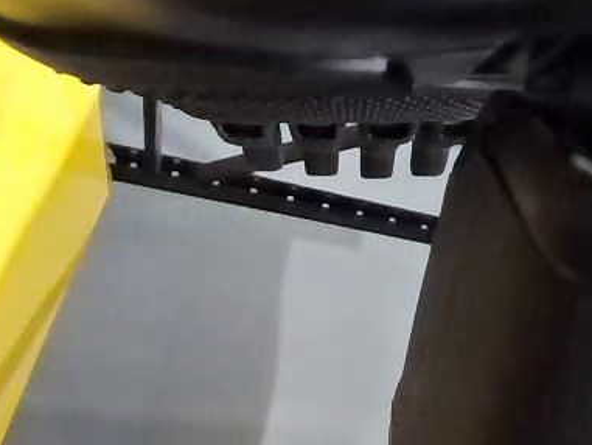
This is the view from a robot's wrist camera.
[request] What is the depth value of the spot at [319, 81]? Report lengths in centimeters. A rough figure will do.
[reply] The camera is 6 centimeters from the spot at [319, 81].
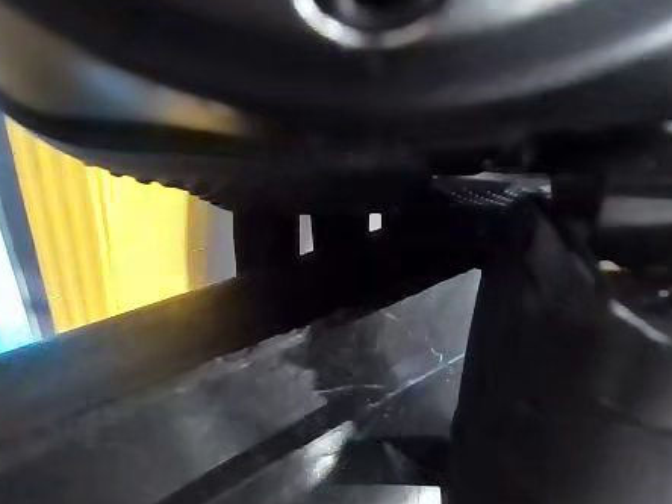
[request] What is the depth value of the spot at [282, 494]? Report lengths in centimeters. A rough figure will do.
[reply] The camera is 8 centimeters from the spot at [282, 494].
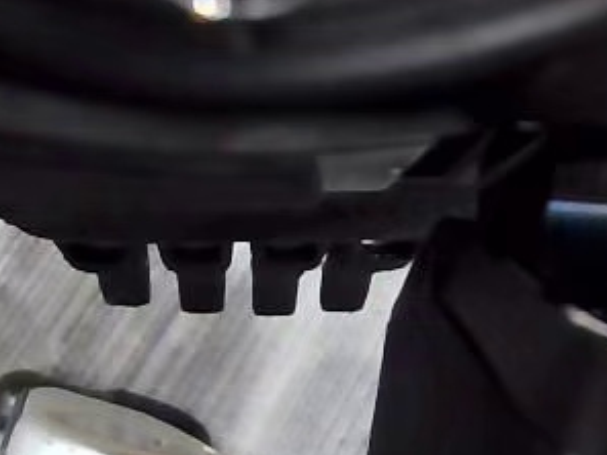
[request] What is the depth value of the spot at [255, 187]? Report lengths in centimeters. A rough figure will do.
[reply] The camera is 6 centimeters from the spot at [255, 187].
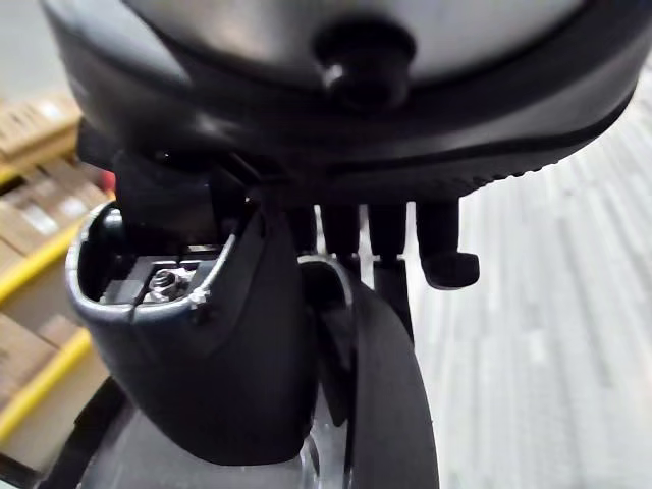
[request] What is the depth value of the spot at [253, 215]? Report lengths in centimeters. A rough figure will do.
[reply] The camera is 6 centimeters from the spot at [253, 215].
